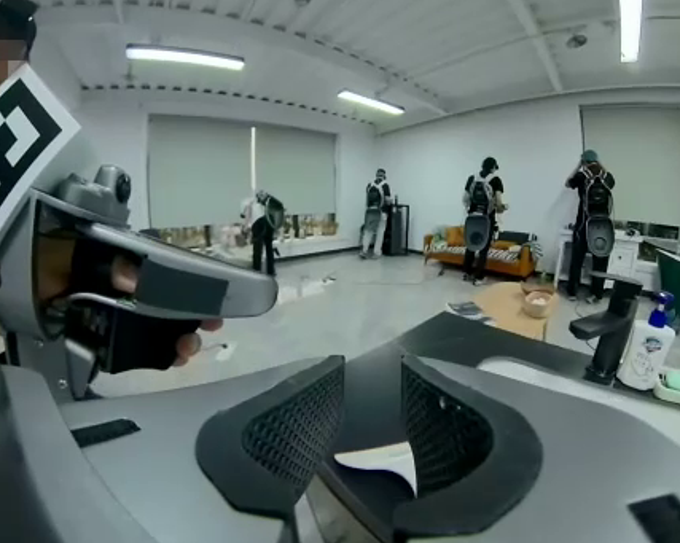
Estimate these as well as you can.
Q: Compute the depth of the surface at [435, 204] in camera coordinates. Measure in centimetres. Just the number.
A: 400
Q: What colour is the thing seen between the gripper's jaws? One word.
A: White
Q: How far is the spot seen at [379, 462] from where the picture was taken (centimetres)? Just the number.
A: 23
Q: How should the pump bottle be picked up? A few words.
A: Grip its body, keep it upright
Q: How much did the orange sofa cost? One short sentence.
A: I can't tell the sofa's price from the photo.
